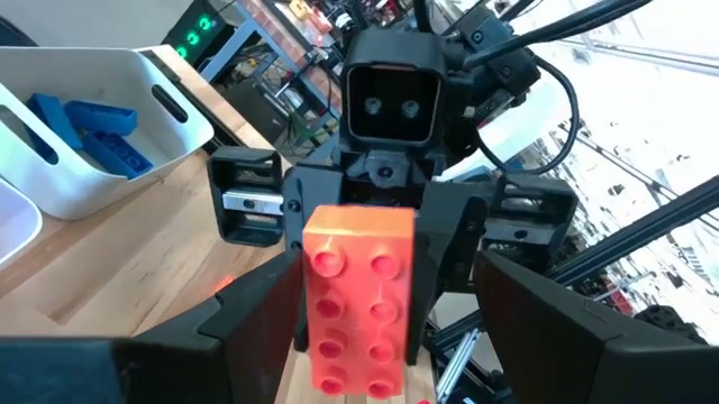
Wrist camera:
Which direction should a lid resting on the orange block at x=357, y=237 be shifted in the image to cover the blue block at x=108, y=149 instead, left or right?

Left

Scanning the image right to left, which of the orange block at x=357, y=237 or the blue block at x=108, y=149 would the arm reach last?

The blue block

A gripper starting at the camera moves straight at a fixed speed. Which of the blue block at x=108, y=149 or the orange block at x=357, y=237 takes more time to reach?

The blue block

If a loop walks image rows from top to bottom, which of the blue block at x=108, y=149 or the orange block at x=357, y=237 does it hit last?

The orange block

